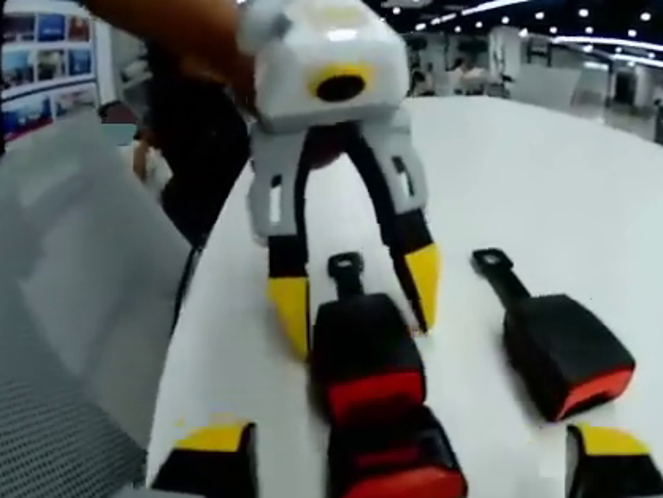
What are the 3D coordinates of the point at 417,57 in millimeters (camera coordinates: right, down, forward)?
(1388, -3541, 5280)

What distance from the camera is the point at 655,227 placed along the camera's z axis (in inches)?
9.67

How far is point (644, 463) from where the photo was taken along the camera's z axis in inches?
2.42

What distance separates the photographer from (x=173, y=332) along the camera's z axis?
0.23m

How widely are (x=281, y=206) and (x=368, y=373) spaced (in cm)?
9.9

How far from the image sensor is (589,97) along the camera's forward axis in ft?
13.09

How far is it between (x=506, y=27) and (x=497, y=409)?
6.40m

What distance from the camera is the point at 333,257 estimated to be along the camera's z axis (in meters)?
0.27

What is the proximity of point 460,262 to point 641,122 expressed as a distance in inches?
234.26

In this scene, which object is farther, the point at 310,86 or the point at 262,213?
the point at 262,213

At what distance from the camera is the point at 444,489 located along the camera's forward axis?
89mm

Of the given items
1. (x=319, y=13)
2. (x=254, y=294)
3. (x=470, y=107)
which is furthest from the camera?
(x=470, y=107)

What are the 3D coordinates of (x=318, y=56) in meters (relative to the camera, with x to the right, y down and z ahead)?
(-0.009, -0.081, 0.126)

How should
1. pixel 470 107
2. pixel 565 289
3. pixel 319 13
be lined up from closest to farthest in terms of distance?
1. pixel 319 13
2. pixel 565 289
3. pixel 470 107

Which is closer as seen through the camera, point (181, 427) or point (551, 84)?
point (181, 427)

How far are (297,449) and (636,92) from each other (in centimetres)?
629.5

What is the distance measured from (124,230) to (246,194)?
0.773 ft

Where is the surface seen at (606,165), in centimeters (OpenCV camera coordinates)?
(48.0, -16.9, 43.9)

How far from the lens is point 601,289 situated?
0.611 feet

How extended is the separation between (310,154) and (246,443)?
0.16m

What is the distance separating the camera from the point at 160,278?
27.1 centimetres

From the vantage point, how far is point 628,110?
11.361 ft

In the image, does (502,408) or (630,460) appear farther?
(502,408)
